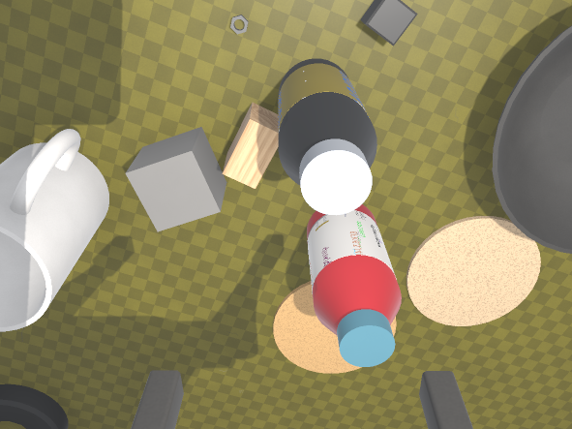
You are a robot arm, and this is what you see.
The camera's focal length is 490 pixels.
What distance is the bottle at [325, 137] from the camera at, in inches? Digits only.
=> 8.5
So how far away from us is the mug at [34, 227] in this picture, in inches? Digits only.
=> 10.4
From the camera, how far is the coaster at [472, 271], in inches? Digits only.
=> 15.3
Which is closer: the point at [342, 190], the nut at [233, 26]?
=> point at [342, 190]
the depth at the cube at [178, 179], in inches? Digits only.
=> 11.9
Identify the one closer to the camera: the block at [253, 146] or the point at [465, 351].
=> block at [253, 146]
Order the point at [418, 196] and the point at [115, 368] by distance to the camera: which is closest?
=> point at [418, 196]
Compute the norm of the vector from the nut at [233, 26] to the coaster at [472, 271]. [inches] Digits only.
=> 10.0
